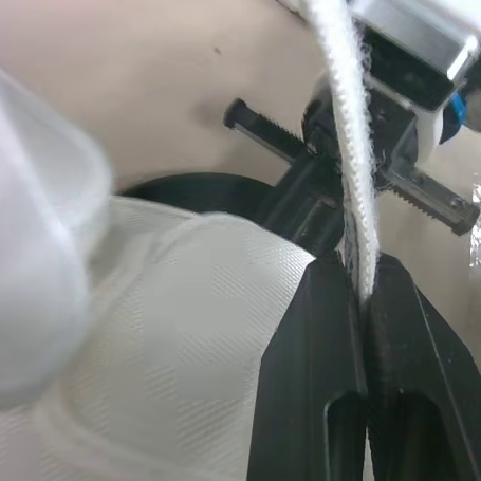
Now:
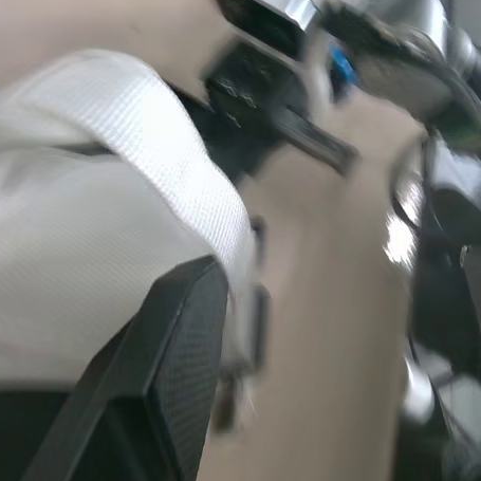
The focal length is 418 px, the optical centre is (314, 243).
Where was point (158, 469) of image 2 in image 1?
on the gripper
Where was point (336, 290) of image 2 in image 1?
hidden
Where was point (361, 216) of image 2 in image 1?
[443, 256]
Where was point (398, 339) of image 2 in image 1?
out of view
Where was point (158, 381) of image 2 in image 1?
on the gripper
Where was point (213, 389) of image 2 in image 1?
on the gripper
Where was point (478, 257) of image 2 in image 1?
on the gripper
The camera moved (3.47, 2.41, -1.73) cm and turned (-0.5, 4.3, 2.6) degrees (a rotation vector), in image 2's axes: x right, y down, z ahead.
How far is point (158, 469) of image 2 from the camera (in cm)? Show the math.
Same point in image 1: it moves with the camera, so can't triangulate
Depth ≈ 6.3 cm
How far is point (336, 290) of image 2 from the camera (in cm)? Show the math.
Same point in image 1: hidden, so can't triangulate
Depth ≈ 26.3 cm
